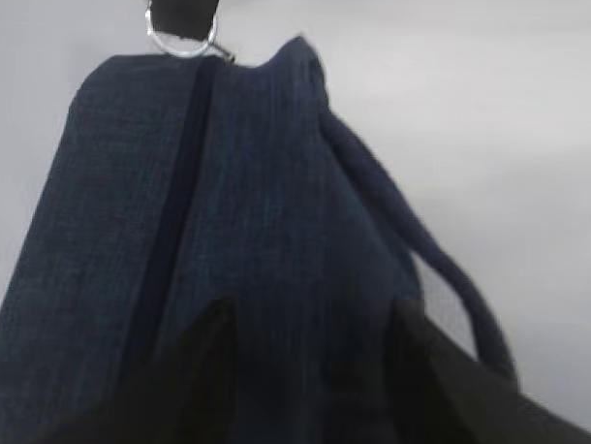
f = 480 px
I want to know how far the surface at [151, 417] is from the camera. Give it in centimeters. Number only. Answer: 7.1
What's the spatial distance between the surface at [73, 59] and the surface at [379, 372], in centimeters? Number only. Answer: 47.2
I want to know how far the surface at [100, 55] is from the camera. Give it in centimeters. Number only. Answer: 49.6
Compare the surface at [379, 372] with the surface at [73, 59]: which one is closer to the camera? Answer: surface at [379, 372]
